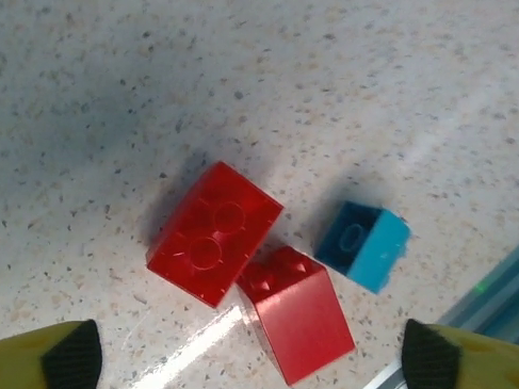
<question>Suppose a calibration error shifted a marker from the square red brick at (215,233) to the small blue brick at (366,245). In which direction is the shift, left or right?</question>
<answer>right</answer>
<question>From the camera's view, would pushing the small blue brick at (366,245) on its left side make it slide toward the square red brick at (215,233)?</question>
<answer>no</answer>
